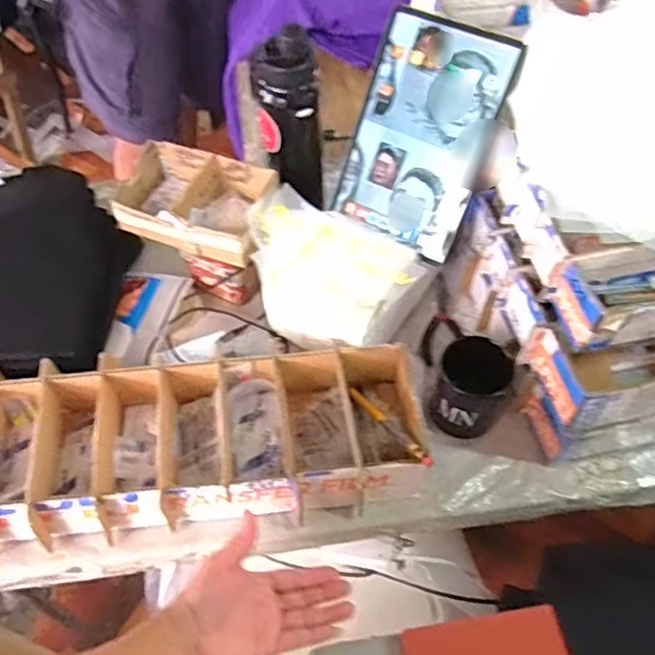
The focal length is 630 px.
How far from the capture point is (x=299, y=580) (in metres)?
0.597

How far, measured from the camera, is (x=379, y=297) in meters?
0.721

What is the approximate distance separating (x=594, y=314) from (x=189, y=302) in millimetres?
490

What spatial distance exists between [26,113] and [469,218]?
1.948 meters

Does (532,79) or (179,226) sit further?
(179,226)

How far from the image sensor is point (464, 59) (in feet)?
2.314

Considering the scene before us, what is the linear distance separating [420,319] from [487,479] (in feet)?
0.750

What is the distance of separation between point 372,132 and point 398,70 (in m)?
0.073

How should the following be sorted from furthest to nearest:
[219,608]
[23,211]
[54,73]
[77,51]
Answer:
[54,73], [77,51], [23,211], [219,608]

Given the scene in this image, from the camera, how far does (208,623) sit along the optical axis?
53.3 centimetres

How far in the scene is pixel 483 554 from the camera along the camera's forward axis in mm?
1320

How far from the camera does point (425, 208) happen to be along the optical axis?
0.757 meters

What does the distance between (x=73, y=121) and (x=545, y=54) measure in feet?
6.542

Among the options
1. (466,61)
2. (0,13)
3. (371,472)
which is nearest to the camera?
(371,472)

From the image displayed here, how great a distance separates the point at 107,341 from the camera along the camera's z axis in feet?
2.659

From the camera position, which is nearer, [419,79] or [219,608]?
[219,608]

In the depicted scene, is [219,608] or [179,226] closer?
[219,608]

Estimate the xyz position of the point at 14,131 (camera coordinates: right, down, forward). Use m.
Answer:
(-1.033, -0.642, 2.137)

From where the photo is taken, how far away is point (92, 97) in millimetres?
1366

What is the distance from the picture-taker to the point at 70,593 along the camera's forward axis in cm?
129.2

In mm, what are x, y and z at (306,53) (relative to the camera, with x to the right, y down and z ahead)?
(-23, -310, 743)

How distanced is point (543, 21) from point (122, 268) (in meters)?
0.588

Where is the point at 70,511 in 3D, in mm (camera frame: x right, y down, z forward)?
(-258, 185, 623)
